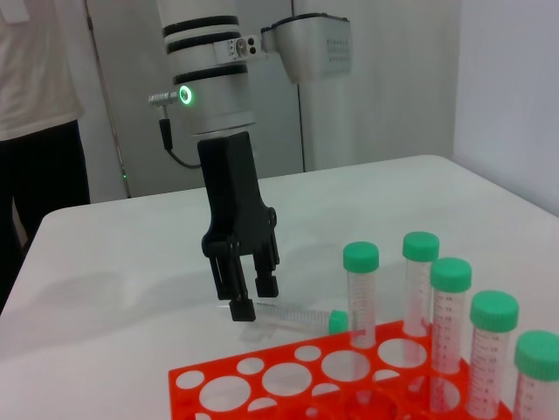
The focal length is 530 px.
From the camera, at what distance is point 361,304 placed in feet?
0.88

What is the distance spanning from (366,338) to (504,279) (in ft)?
0.95

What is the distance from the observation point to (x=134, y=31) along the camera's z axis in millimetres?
1904

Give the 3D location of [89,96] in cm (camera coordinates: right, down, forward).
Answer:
(-71.5, -41.9, 194.8)

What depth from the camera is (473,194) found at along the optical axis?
0.71 metres

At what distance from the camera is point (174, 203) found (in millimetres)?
734

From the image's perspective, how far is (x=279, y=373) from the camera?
1.325ft

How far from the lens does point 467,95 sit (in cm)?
80.5

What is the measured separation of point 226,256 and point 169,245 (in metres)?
0.25

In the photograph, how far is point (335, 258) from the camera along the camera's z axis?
56.6 centimetres

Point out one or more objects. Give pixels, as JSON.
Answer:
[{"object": "person", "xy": [40, 105]}]

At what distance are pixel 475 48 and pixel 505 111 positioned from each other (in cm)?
11.3

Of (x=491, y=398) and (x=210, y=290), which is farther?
(x=210, y=290)

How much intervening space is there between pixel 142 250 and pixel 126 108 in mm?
1536

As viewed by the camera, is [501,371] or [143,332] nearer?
[501,371]

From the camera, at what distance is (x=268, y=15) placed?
1.97m

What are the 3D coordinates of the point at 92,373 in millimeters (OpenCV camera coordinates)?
(-150, 126, 415)

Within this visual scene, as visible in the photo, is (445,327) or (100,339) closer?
(445,327)
